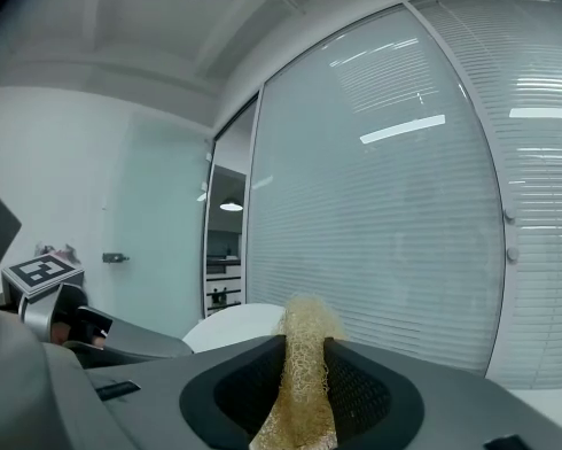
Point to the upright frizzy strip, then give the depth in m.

(299, 380), 0.08 m

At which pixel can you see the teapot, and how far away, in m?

I can't tell, because I don't see any teapot.

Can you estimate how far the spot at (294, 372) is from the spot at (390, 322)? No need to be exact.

0.45 m

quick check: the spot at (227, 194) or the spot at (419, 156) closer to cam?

The spot at (419, 156)

